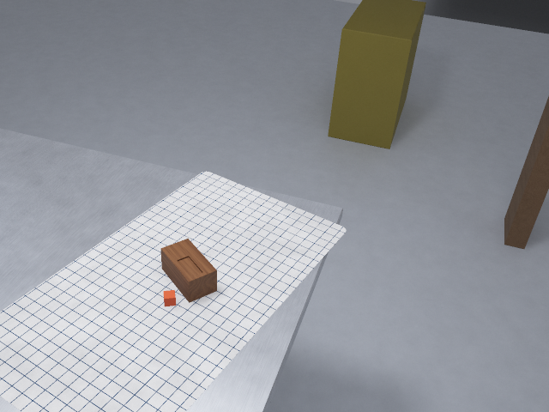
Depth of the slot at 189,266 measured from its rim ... 3 mm
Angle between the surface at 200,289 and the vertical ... 0 degrees
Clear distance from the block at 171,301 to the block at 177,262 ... 16 mm
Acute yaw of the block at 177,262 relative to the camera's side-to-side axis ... 54 degrees
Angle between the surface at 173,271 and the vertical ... 1 degree
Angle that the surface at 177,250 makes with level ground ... 0 degrees
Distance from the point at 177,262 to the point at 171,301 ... 74 mm
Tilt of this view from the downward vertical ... 55 degrees
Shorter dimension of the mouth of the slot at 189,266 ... 24 mm
